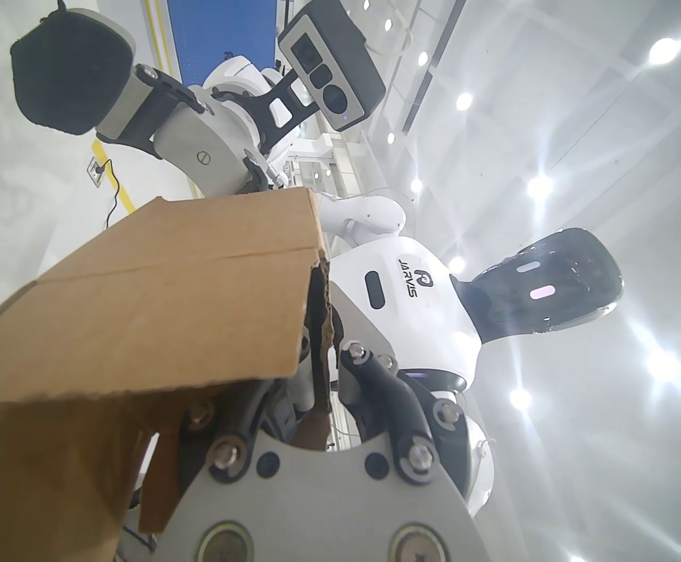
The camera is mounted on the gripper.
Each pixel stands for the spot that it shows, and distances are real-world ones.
Pixel [579, 298] lies at a distance from pixel [263, 32] of about 313 cm.
From the viewpoint of this photo, pixel [511, 396] is 338 cm away.
Ranking pixel [385, 161] and pixel [136, 142] by depth, the farther comes out as pixel [385, 161].
